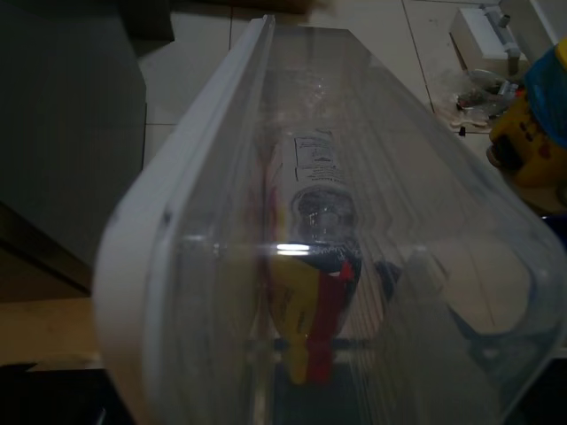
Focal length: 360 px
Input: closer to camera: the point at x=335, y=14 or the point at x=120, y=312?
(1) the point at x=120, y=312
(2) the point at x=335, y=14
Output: (1)
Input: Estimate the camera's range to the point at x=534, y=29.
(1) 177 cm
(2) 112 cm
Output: (2)
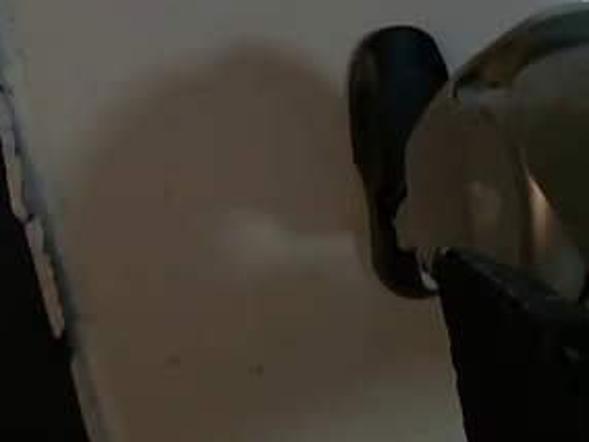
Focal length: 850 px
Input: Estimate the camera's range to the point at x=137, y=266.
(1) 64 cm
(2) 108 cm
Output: (1)
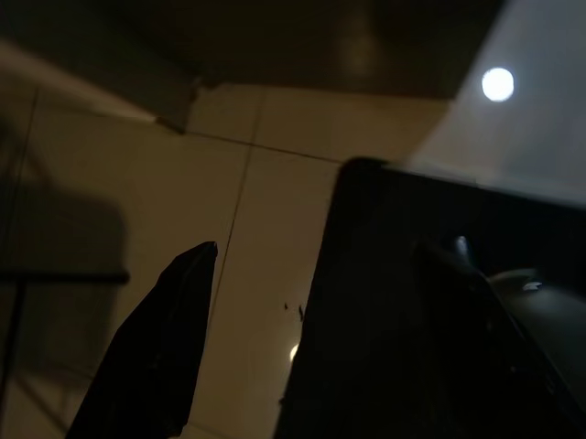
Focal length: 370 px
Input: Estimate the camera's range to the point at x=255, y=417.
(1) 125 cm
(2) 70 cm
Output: (2)
